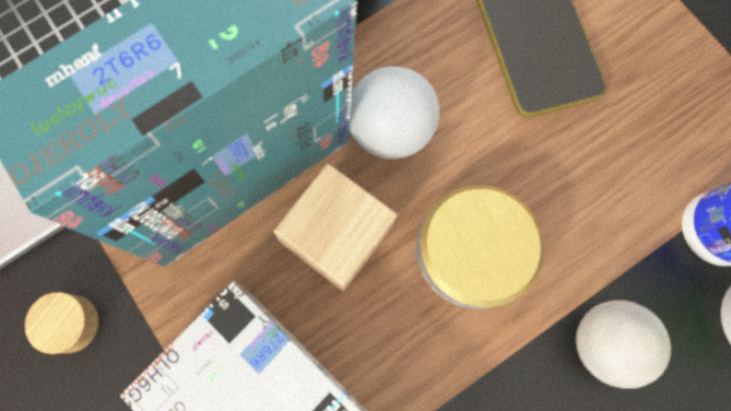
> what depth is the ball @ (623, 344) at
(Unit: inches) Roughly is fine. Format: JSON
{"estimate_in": 16}
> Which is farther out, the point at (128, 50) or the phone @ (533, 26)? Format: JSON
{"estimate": "phone @ (533, 26)"}
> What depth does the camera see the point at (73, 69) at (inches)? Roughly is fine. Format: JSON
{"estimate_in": 11}
